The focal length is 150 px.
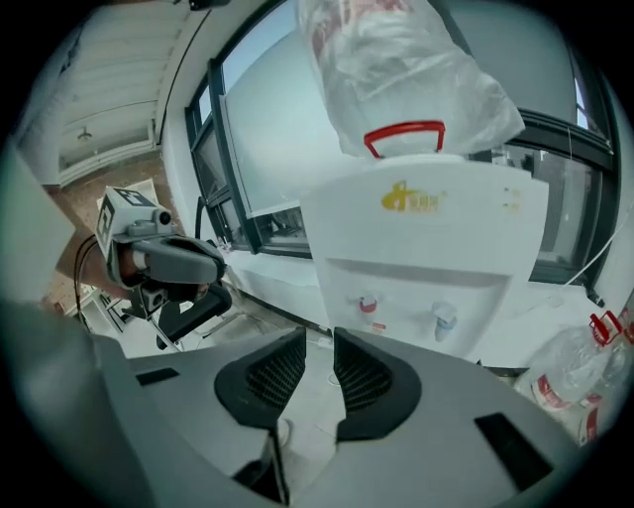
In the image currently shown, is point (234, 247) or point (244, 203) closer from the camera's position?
point (244, 203)

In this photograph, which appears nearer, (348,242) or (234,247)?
(348,242)

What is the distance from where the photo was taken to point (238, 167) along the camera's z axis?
1184 mm

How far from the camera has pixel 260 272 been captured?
1.09 metres

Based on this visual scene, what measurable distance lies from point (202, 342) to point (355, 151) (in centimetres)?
152.9

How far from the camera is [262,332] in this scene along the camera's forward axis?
1.00m

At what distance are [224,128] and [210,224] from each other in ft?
4.24

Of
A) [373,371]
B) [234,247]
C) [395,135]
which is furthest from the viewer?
[234,247]

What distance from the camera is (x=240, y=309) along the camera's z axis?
127.7 centimetres

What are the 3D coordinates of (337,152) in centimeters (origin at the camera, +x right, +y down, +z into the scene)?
(9.7, -56.5, 73.0)

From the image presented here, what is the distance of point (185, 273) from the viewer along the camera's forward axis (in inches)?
4.70

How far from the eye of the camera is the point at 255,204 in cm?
130.2

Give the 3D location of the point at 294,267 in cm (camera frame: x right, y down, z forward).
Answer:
(-17.8, 9.1, 105.3)

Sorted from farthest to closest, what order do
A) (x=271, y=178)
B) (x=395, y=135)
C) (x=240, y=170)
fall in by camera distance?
(x=240, y=170)
(x=271, y=178)
(x=395, y=135)

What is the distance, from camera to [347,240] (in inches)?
7.48

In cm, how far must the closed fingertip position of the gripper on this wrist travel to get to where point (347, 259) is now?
11.9

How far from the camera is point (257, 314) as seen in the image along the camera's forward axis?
1.19 meters

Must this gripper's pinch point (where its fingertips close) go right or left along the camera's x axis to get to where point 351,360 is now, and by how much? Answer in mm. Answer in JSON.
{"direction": "right", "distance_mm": 27}

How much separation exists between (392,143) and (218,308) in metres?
0.92

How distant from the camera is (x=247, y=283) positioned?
1250mm

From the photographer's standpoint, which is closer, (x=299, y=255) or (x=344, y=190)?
(x=344, y=190)

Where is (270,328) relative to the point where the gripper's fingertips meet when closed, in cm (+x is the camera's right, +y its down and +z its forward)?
(-35.8, 50.3, 91.9)

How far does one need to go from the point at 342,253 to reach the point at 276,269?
95.5cm

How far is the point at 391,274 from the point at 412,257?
3.9 centimetres

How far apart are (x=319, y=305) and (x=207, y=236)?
1.94 meters

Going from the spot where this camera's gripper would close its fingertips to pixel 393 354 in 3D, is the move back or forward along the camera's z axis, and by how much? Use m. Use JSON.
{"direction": "back", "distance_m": 0.042}

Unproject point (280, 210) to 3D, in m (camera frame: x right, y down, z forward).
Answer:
(-0.311, -0.352, 1.155)
